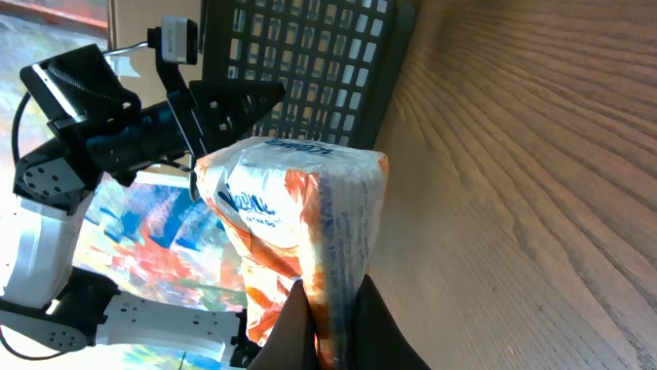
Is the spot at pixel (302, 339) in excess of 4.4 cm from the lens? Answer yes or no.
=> yes
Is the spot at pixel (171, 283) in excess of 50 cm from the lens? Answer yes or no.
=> yes
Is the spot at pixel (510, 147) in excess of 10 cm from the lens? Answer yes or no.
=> yes
